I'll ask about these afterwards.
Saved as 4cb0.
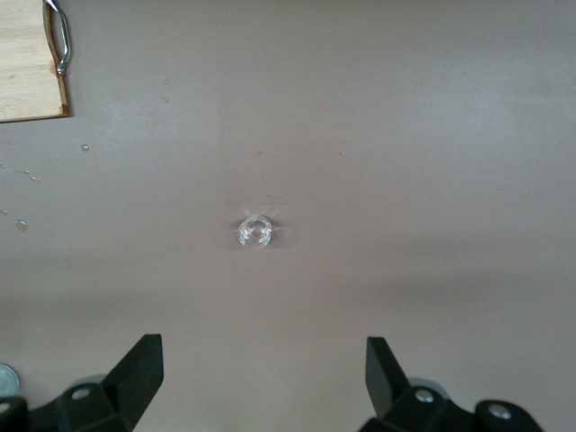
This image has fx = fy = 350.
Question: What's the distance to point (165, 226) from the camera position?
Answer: approx. 58.0 cm

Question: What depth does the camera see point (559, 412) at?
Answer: approx. 63.7 cm

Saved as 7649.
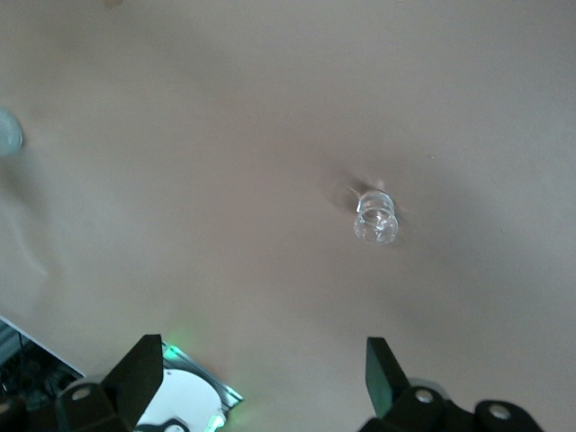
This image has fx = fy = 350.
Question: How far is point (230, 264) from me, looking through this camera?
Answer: approx. 54.6 cm

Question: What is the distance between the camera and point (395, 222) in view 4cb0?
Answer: approx. 58.0 cm

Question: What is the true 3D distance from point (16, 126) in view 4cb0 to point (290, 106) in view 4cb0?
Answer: approx. 44.1 cm

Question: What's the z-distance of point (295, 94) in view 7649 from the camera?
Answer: approx. 41.2 cm

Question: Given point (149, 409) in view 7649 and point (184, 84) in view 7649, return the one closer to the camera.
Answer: point (184, 84) in view 7649

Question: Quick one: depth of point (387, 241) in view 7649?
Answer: approx. 46.5 cm

